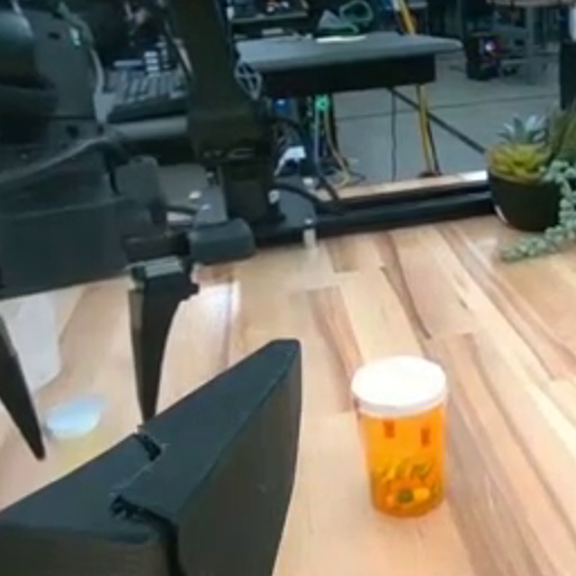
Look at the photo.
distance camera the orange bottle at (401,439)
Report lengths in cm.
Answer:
Close to 34.3 cm.
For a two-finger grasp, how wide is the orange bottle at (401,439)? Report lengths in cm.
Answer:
Looks like 4.1 cm.
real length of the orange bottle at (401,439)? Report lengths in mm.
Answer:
77 mm.
